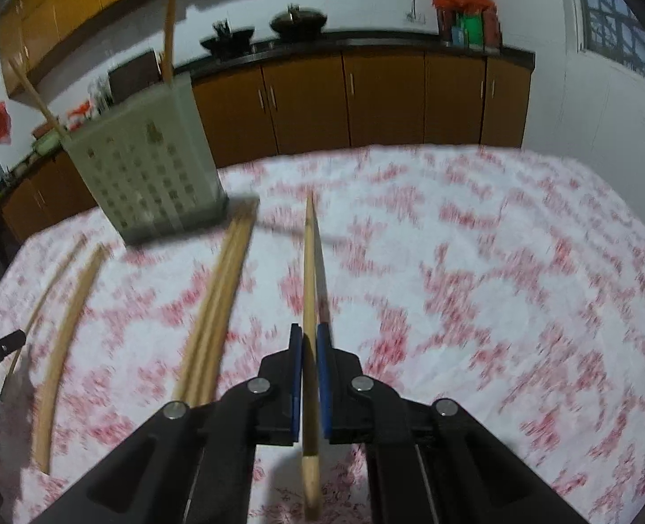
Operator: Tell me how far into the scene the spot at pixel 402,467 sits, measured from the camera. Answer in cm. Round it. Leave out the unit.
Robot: 5
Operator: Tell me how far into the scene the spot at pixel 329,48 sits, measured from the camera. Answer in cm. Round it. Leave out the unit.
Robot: 98
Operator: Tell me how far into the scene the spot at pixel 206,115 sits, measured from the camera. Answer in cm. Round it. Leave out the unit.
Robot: 115
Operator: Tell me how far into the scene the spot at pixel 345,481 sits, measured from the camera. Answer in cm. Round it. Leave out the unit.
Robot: 10
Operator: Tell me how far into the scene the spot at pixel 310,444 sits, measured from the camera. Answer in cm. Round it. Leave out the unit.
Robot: 10
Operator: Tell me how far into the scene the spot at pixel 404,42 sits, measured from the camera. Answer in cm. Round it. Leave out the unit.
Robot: 98
